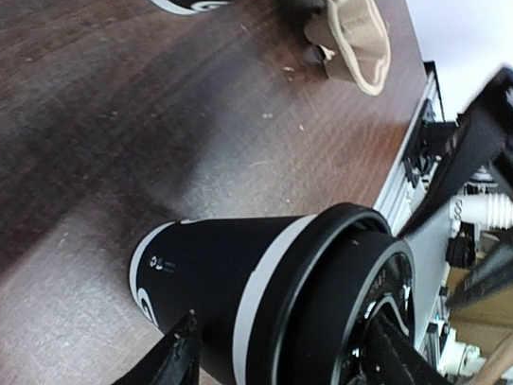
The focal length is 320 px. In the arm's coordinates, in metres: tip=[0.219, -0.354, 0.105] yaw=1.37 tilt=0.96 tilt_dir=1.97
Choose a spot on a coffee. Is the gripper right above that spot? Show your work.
Coffee: at (255, 290)
Where the gripper would land: (284, 332)
Error right in the picture: about -0.013 m
Error up in the picture: about 0.018 m
Picture right, in the arm's axes = (cos(yaw), sin(yaw)) = (cos(1.37), sin(1.37)) = (0.199, 0.980)
Picture up, in the arm's axes = (-sin(yaw), cos(yaw)) = (-0.980, 0.199)
Move = error right * picture right + error up * picture up = -0.013 * (0.199, 0.980) + 0.018 * (-0.980, 0.199) = (-0.020, -0.009) m
Goal = tip + move = (0.219, -0.354) + (-0.020, -0.009) = (0.199, -0.363) m
Length of the move = sqrt((-0.020)^2 + (-0.009)^2) = 0.022 m
Lined up (within 0.02 m)? 0.022 >= 0.02, so no
